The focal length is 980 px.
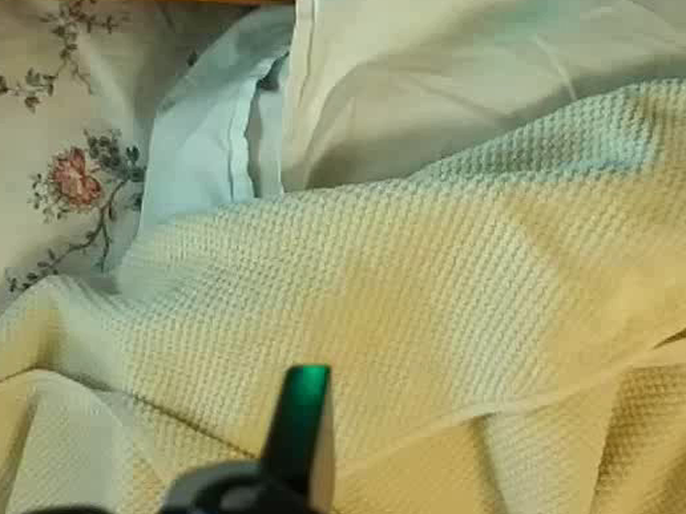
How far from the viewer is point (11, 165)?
614 millimetres

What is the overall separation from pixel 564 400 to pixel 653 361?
4.5cm

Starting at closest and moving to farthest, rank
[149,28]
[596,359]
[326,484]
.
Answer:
[326,484]
[596,359]
[149,28]

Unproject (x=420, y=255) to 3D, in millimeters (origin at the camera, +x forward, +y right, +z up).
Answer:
(438, 35, 0)

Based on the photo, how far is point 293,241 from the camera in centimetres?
46.1

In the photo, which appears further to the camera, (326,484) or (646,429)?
(646,429)

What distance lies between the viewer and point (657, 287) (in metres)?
0.420

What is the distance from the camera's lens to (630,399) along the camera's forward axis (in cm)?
48.3

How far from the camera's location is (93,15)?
0.612m

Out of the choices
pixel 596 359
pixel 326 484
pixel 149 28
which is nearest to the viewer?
pixel 326 484

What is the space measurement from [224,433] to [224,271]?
8.7 cm

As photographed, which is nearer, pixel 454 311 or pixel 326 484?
pixel 326 484

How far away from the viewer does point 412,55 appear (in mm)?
493

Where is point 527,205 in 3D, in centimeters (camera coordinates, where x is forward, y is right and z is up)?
(41.2, 7.9, 2.2)

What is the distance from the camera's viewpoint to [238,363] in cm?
49.2

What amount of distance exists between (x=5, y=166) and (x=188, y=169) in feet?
0.466

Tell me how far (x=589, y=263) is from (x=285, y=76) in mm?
182

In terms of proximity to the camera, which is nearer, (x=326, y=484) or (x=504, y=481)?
(x=326, y=484)

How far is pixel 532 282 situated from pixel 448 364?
0.230 feet

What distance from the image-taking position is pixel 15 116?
61.3 centimetres

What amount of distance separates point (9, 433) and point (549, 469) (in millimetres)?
348

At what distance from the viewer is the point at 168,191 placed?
0.556 metres

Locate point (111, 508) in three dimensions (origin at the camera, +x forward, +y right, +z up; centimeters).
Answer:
(53.0, -12.4, -13.5)
